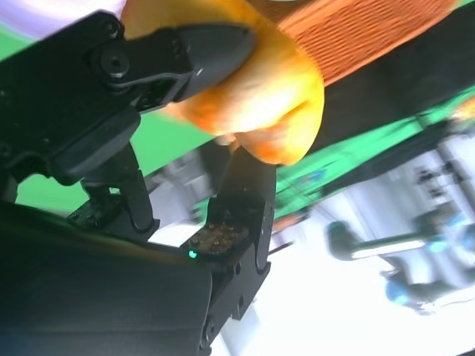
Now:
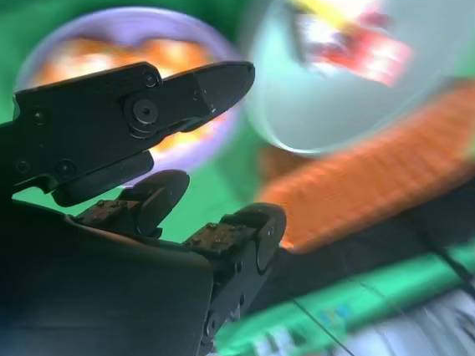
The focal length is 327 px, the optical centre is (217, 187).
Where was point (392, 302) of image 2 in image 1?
[363, 164]
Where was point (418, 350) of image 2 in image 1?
[380, 204]
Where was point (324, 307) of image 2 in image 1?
[301, 174]
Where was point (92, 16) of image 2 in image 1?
out of view
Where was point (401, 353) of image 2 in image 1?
[366, 207]
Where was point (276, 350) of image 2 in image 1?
hidden
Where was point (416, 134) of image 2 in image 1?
out of view
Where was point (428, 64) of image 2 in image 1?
out of view
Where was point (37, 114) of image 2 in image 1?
on the gripper
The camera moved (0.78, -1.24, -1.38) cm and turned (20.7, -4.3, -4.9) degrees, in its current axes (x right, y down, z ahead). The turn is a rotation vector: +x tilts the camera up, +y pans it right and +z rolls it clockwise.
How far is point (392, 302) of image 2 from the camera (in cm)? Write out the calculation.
In image 1: (363, 164)
Lens distortion: small
Corrected for the turn = (363, 164) rotated by (-20.7, 4.3, 4.9) degrees = (398, 302)
Shift in x = 398 - 392 = 6 px, too small to triangulate
Depth by eye: about 105.8 cm
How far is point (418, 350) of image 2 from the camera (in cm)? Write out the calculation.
In image 1: (380, 204)
Lens distortion: small
Corrected for the turn = (380, 204) rotated by (-20.7, 4.3, 4.9) degrees = (423, 352)
Shift in x = 423 - 418 = 5 px, too small to triangulate
Depth by eye: about 163.6 cm
